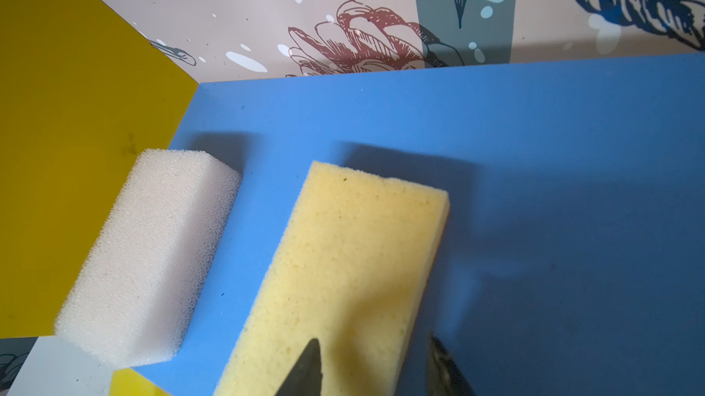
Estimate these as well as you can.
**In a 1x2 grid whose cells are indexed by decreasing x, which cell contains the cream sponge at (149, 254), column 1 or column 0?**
column 1

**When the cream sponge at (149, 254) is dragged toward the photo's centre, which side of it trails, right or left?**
left

